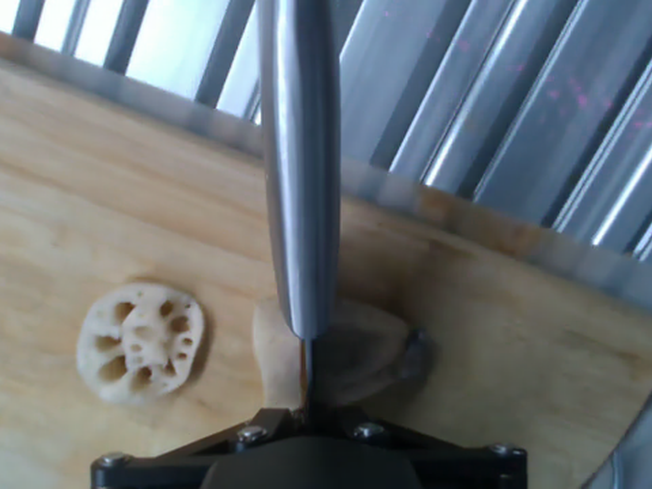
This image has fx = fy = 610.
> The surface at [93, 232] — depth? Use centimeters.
It's about 26.7 centimeters away.
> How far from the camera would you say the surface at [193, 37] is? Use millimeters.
257 millimeters.
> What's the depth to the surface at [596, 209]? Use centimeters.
Its depth is about 27.4 centimeters.
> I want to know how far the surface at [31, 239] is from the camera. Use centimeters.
The camera is 26.9 centimeters from the surface at [31, 239].
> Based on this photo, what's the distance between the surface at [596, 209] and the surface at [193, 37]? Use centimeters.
Around 19.1 centimeters, point to point.
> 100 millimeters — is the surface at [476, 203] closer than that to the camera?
No
